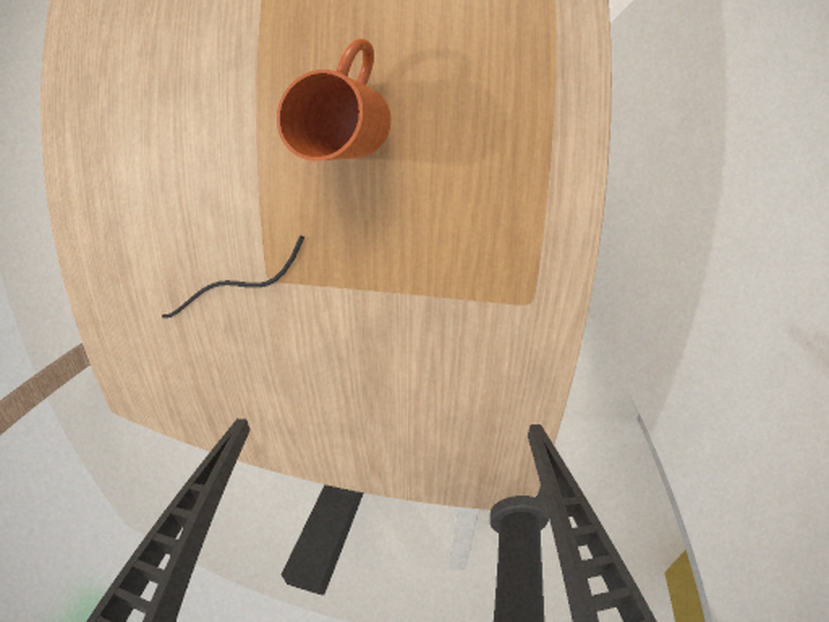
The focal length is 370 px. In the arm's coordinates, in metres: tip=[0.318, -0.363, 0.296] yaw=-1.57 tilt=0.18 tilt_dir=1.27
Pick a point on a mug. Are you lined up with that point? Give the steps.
Mug: pixel (334, 110)
Spot straight below the gripper: (459, 230)
Offset right in the image ≈ -0.121 m
Offset up in the image ≈ 0.118 m
Image right, in the arm's axes = (cos(yaw), sin(yaw)) = (cos(-1.57), sin(-1.57)) = (0.001, -1.000)
Image up, in the arm's axes = (-sin(yaw), cos(yaw)) = (1.000, 0.001)
Move = offset right · image right + offset up · image up = -0.121 · (0.001, -1.000) + 0.118 · (1.000, 0.001) = (0.118, 0.121) m
New position = tip + move = (0.318, -0.363) + (0.118, 0.121) = (0.436, -0.242) m
Distance to move = √(0.118² + 0.121²) = 0.169 m
Lined up (within 0.02 m)? 0.169 ≥ 0.02, so no
